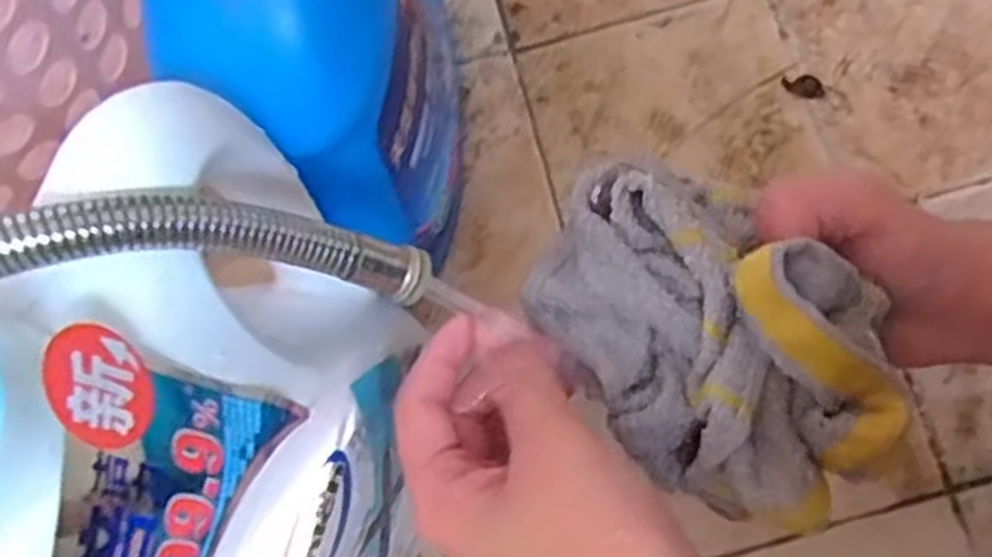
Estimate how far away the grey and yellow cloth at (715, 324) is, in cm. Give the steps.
Opposite edges: (540, 262), (898, 447)
Physical size ≈ 13.4 cm
Size in pixels = sqrt((898 - 540)^2 + (447 - 262)^2) = 403 px
Focal length ≈ 940 px
Depth = focal length * physical size / size in pixels = 940 * 13.4 / 403 = 31.3 cm
